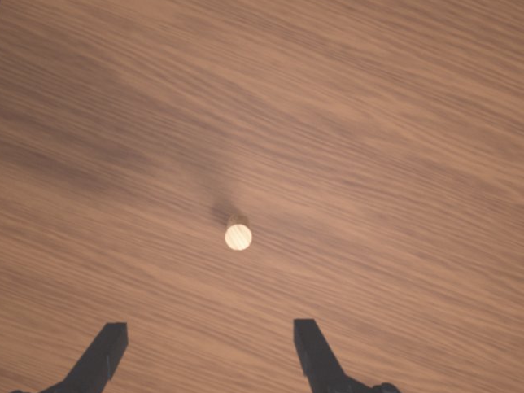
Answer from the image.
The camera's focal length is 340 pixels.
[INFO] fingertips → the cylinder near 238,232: 9.2 cm
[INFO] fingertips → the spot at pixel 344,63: 21.0 cm
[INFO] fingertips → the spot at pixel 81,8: 24.4 cm
